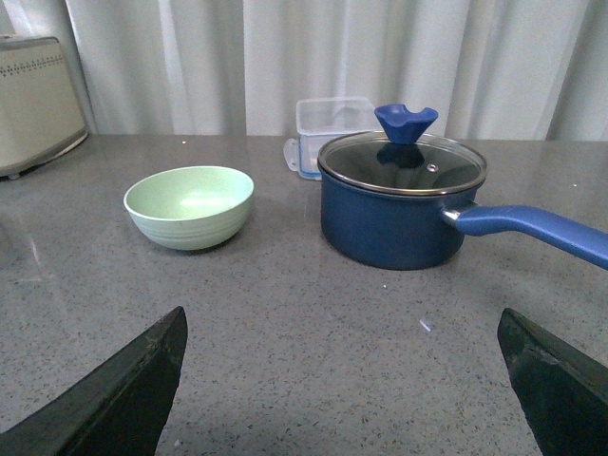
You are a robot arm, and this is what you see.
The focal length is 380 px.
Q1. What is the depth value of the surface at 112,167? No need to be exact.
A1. 604 millimetres

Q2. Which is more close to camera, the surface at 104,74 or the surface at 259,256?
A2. the surface at 259,256

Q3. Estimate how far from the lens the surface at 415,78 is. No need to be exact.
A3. 691 millimetres

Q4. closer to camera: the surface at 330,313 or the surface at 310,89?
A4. the surface at 330,313

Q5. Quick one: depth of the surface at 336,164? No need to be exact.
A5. 367 millimetres

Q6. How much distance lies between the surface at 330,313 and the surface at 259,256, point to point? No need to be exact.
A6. 109 millimetres

